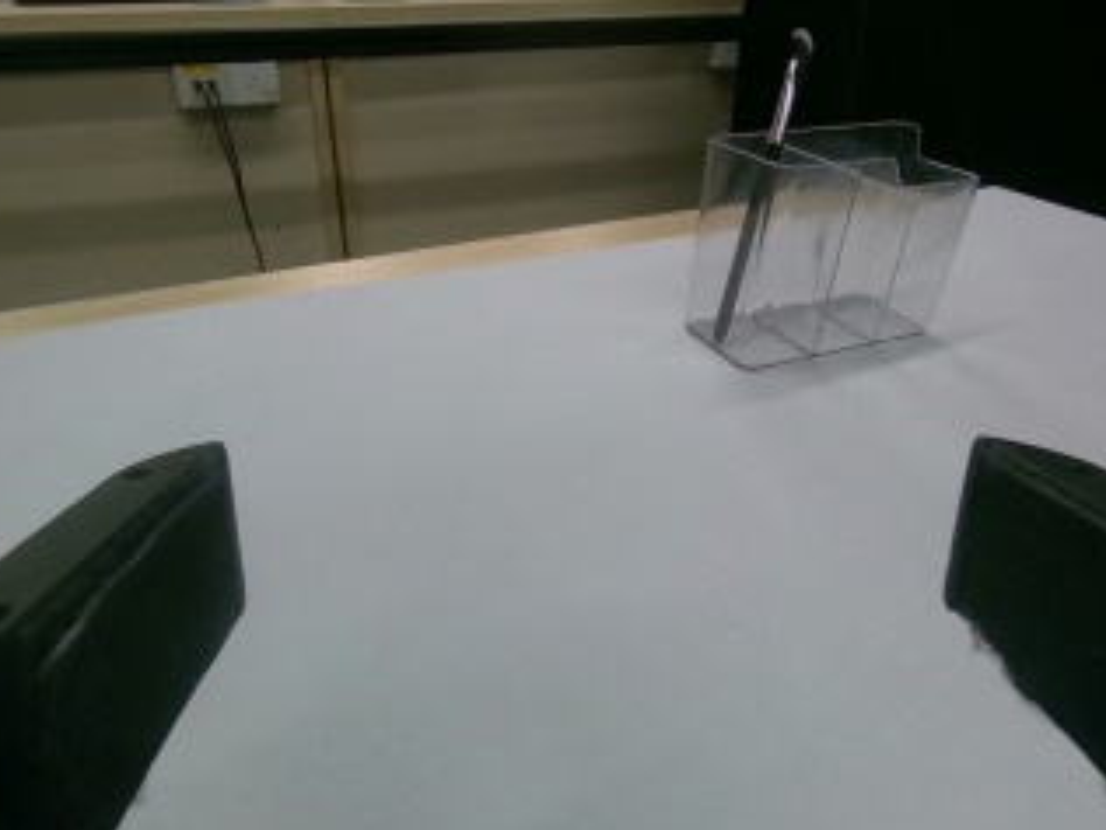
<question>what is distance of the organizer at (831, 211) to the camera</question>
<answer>13.4 in.</answer>
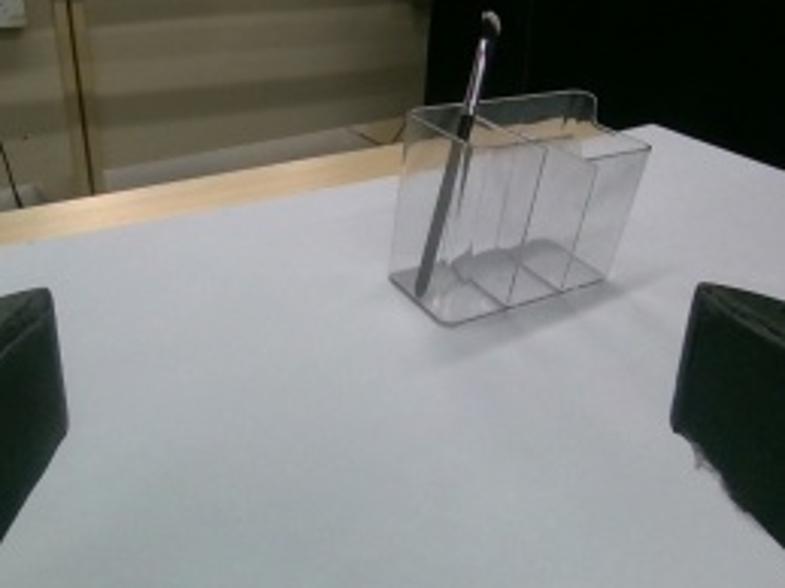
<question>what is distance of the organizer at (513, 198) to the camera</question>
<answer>12.6 in.</answer>
